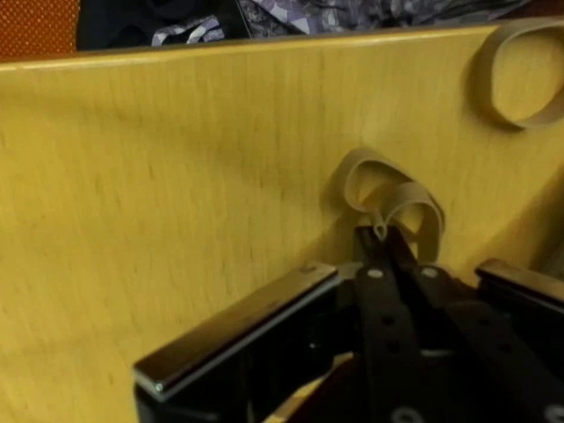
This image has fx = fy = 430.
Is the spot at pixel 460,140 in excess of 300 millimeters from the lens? No.
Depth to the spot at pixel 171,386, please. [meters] About 0.084 meters.
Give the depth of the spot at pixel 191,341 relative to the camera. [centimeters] About 9.6 centimeters.
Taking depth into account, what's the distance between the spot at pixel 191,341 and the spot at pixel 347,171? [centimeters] About 9.3 centimeters.
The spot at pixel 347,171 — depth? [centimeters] About 16.5 centimeters.
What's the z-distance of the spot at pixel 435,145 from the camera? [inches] About 6.7 inches.
